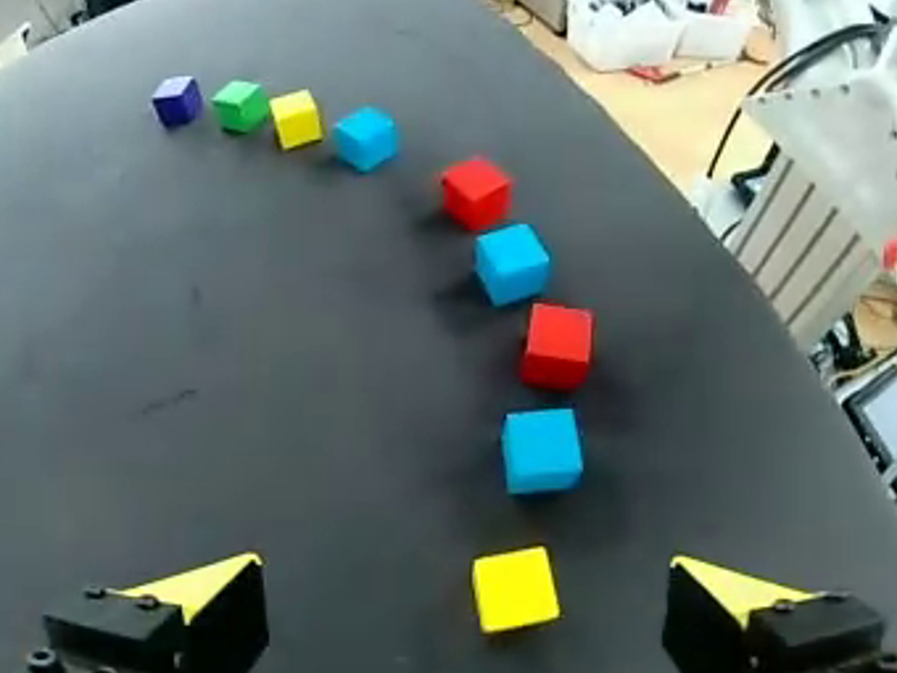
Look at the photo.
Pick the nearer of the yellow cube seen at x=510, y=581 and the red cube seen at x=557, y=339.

The yellow cube

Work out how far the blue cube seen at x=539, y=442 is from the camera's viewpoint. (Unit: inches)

10 inches

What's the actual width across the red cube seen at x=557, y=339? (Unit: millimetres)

32 millimetres

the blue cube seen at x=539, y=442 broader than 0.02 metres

Yes

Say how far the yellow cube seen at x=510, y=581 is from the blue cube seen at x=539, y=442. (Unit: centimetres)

6 centimetres

